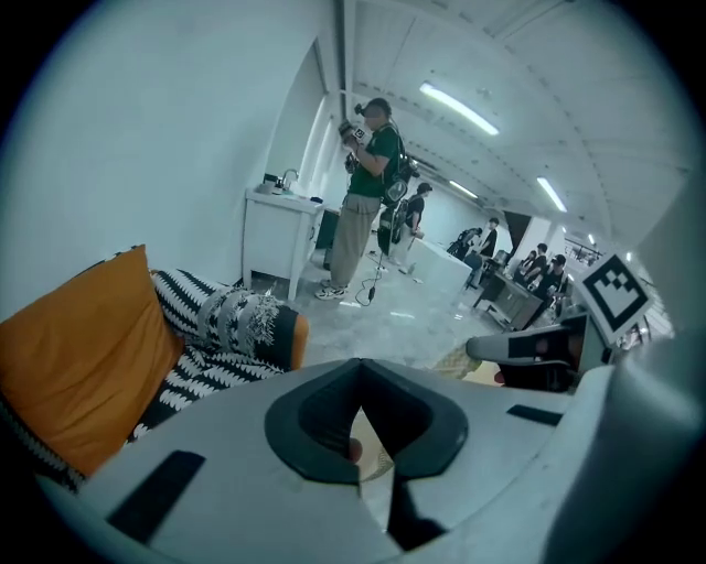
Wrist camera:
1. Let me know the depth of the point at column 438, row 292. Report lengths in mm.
It's 2647 millimetres away.
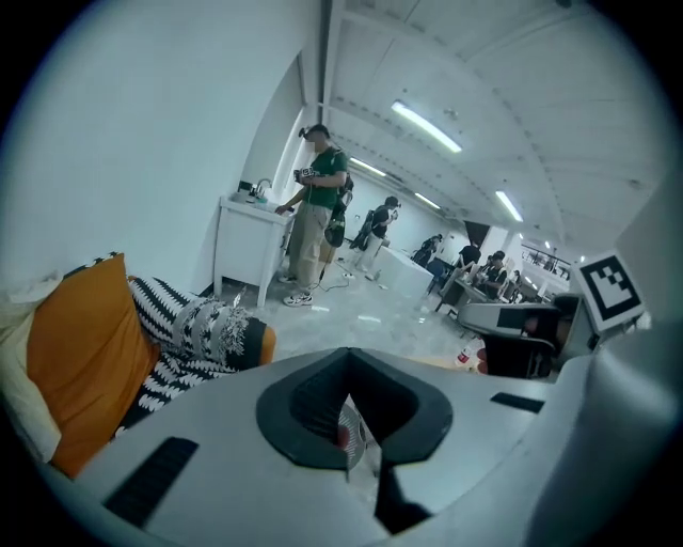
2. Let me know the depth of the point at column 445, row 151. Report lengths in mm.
It's 2390 millimetres away.
